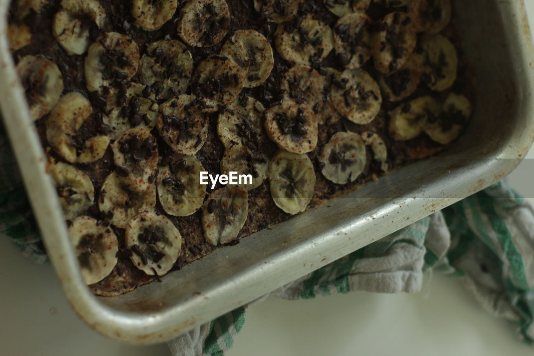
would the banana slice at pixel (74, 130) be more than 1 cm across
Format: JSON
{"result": true}
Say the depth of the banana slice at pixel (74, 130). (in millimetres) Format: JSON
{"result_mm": 358}
